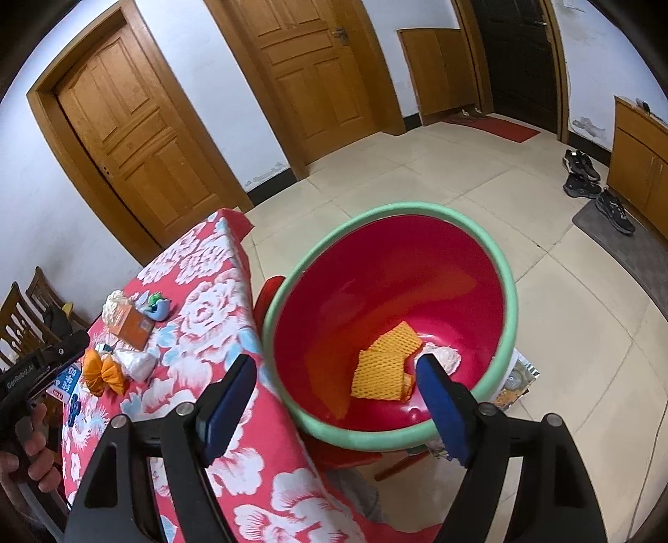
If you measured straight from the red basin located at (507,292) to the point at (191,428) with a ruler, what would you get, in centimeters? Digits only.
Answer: 21.3
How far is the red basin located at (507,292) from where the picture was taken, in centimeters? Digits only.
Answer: 16.7
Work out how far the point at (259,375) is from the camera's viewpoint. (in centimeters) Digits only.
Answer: 17.8
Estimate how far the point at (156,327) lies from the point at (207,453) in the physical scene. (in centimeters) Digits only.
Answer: 29.1
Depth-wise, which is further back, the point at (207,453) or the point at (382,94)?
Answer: point at (382,94)
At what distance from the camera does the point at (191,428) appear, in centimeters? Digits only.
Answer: 6.5
